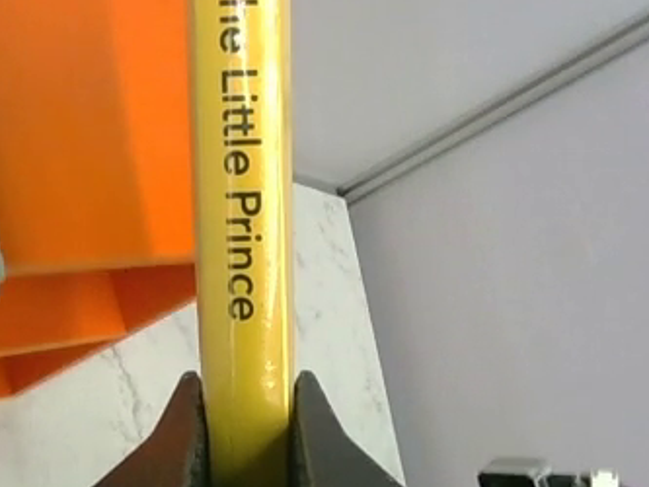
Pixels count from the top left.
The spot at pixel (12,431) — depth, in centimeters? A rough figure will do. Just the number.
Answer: 63
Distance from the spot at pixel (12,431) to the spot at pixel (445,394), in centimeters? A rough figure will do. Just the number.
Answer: 59
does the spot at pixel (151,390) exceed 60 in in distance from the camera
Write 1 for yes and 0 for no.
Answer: 0
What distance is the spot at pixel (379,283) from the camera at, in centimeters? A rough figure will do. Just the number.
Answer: 114
